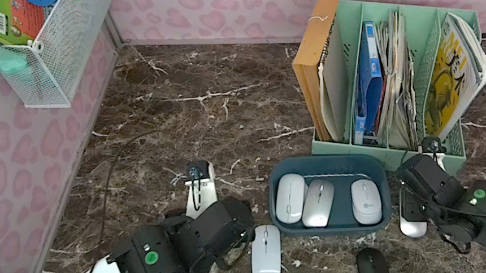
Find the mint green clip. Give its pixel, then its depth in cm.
(8, 60), 64.2 cm
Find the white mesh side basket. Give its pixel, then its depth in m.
(48, 70), 0.737 m
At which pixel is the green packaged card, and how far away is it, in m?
(6, 14), 0.706 m
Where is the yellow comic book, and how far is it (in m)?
(463, 66), 0.854 m
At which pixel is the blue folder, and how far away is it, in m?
(369, 86), 0.869 m
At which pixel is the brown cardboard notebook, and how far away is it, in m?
(306, 69), 0.743 m
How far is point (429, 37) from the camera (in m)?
0.967
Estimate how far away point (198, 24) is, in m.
1.230
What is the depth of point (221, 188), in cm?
94.3
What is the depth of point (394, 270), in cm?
83.1
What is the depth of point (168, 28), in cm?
123.5
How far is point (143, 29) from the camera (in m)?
1.242
